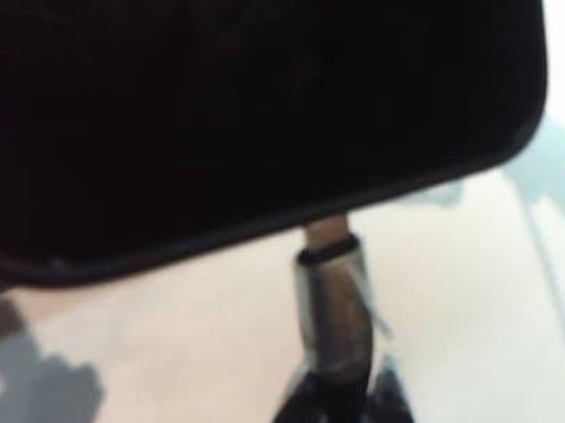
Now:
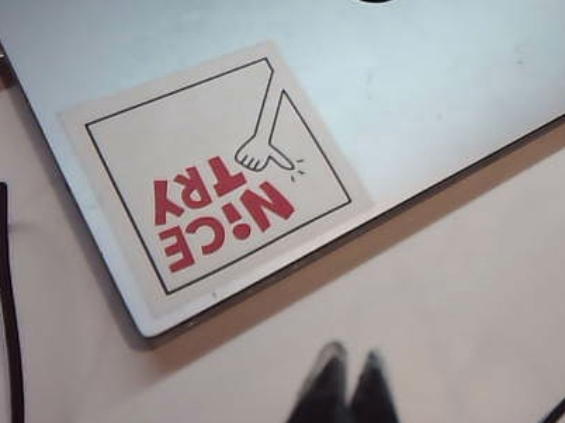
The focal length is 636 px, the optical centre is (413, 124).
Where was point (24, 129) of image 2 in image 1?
out of view
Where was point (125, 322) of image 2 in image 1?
out of view
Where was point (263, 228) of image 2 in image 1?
out of view
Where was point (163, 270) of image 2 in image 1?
out of view
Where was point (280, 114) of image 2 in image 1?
out of view
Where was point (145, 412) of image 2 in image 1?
out of view
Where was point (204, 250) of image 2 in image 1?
out of view
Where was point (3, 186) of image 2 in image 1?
out of view
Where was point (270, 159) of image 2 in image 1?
out of view
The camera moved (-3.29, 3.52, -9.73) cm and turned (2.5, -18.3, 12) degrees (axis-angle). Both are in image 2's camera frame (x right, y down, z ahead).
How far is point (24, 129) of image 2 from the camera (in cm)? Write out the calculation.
In image 1: out of view, so can't triangulate
Estimated depth ~ 26.3 cm
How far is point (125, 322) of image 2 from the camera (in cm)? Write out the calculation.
In image 1: out of view, so can't triangulate
Estimated depth ~ 23.7 cm
